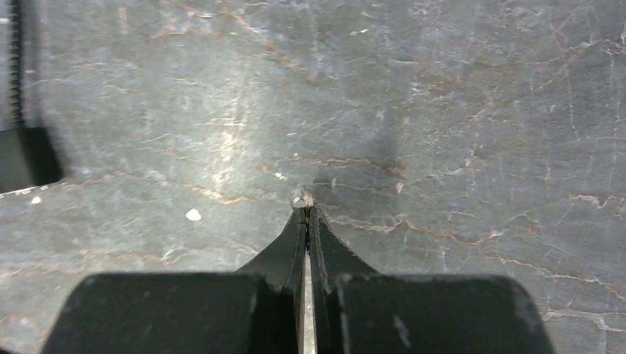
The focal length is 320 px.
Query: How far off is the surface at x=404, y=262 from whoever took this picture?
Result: 16.6 cm
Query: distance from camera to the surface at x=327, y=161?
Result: 15.8 cm
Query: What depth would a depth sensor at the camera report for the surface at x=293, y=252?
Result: 9.2 cm
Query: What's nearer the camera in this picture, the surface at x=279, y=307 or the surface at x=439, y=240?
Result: The surface at x=279, y=307
